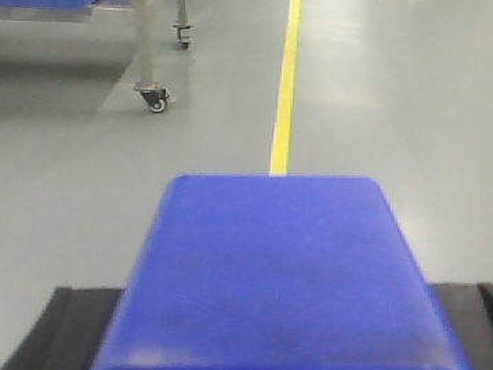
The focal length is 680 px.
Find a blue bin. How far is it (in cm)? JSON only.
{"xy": [279, 361], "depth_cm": 7.5}
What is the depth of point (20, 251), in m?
1.708
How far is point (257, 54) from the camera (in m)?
2.997
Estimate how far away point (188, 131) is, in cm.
231.3
